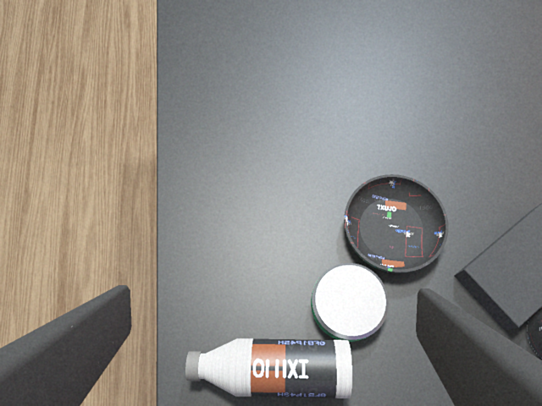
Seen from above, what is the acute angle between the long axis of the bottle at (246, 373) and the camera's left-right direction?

1 degree

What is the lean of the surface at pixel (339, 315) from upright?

90 degrees

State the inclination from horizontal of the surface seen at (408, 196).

34 degrees

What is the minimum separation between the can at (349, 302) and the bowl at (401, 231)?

0.006 m

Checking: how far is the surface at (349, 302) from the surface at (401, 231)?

0.120 m

